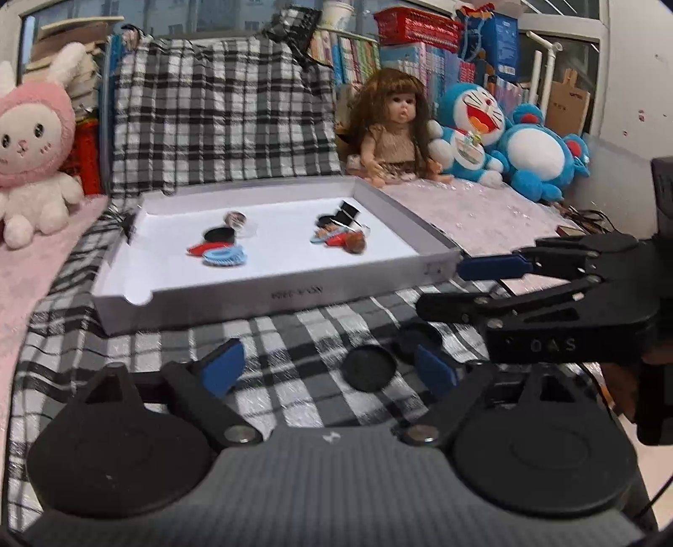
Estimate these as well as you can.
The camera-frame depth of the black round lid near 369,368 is 7 inches.
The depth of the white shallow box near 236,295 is 8 inches.
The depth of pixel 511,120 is 26 inches.
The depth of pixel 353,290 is 9 inches.
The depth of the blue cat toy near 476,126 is 23 inches.
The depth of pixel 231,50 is 17 inches.
